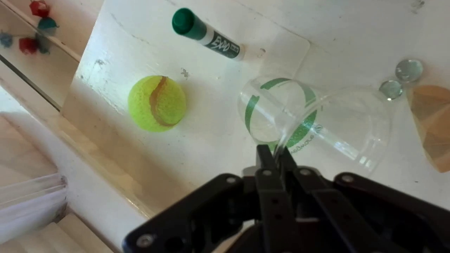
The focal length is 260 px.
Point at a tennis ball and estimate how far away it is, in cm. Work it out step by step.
Position in the image: (156, 97)
Edges: (128, 103), (185, 103)
Apparent size = 185 - 128 = 57 px
Real size: about 6.0 cm
Distance = focal length * real size / apparent size = 260 * 6.0 / 57 = 27.4 cm
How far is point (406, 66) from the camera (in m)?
0.227
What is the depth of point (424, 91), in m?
0.211
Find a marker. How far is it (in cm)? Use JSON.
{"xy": [190, 26], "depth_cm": 17.7}
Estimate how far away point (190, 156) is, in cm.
31.9
